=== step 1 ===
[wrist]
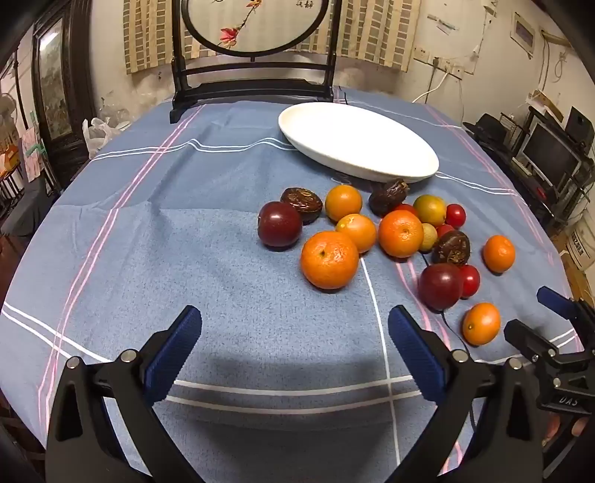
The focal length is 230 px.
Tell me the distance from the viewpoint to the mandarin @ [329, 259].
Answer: ~15.7 cm
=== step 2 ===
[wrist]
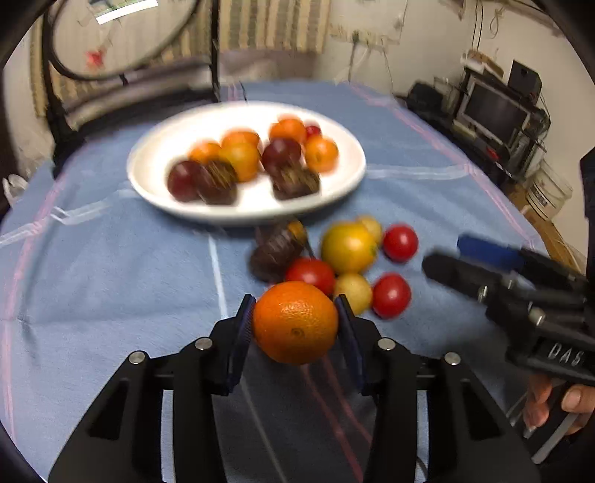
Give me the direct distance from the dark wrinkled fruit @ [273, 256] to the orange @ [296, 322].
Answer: ~4.4 cm
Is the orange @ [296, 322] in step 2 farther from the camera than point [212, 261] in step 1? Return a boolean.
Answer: False
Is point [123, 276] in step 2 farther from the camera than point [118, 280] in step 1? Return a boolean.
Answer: False
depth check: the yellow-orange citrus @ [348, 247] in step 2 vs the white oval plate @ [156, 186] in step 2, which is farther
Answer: The white oval plate
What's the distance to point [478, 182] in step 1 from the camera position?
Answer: ~32.3 cm
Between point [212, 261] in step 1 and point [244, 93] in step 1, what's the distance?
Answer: ~42.9 cm
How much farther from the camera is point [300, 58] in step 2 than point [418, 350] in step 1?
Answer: 74.6 cm
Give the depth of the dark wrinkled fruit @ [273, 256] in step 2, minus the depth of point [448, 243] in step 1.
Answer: -4.8 cm
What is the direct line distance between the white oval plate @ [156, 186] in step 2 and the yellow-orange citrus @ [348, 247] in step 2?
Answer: ~18.4 cm
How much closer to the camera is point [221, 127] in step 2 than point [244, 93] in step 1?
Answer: 14.2 cm
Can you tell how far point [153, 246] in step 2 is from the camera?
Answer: ~16.1 cm
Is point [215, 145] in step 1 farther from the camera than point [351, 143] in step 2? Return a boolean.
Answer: True
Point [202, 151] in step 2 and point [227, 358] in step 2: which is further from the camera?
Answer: Point [202, 151] in step 2
